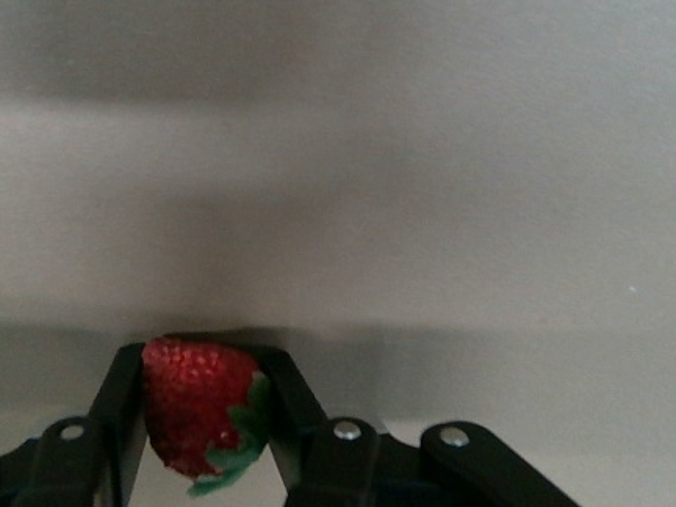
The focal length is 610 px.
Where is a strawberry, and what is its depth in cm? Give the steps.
Position in the image: (205, 388)
Edge pixels: (205, 343), (205, 492)
Size in the image = 492 - 343 = 149 px
Actual size ≈ 3.4 cm
Depth = focal length × actual size / size in the image = 610 × 3.4 / 149 = 13.9 cm
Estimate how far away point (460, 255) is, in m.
0.138
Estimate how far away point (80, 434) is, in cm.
11.7
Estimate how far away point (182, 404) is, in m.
0.137
